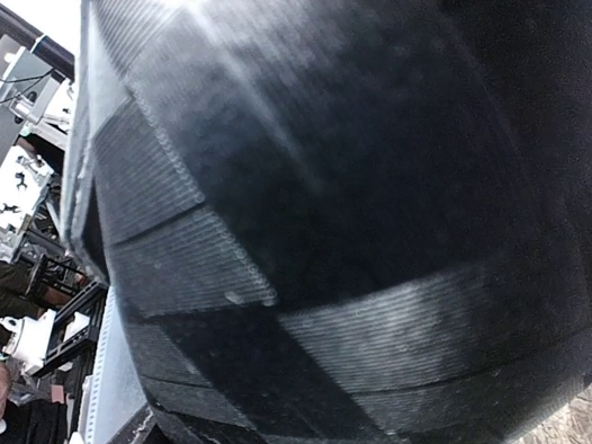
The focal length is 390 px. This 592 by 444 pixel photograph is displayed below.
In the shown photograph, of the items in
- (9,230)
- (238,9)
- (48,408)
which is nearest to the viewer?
(238,9)

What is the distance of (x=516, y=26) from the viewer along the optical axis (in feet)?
0.110

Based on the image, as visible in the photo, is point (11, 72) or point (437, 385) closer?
point (437, 385)

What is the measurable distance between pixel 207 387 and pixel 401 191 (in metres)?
0.045

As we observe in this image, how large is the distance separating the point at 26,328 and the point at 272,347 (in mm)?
956

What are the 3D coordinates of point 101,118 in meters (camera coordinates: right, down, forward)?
(-0.026, -0.014, 0.046)

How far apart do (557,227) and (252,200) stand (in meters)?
0.036

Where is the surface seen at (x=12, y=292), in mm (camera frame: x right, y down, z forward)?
(-1849, 460, 2027)

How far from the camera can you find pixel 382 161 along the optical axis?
3.8 cm

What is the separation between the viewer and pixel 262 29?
1.44 inches

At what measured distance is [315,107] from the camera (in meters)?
0.037

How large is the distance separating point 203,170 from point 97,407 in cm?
61.6

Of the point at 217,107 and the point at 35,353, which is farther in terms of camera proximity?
the point at 35,353

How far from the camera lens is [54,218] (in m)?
2.759

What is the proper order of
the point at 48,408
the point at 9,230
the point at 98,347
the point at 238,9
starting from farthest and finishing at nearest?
the point at 9,230 → the point at 48,408 → the point at 98,347 → the point at 238,9

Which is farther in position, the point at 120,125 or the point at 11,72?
the point at 11,72

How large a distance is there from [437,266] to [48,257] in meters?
2.989

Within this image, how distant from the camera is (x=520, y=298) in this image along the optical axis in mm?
41

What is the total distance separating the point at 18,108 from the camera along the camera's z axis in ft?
2.146

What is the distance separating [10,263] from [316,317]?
3.034 m

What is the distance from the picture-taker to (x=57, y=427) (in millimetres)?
678

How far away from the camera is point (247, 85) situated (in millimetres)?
38

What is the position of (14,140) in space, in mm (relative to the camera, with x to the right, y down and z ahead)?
(-673, -197, 739)
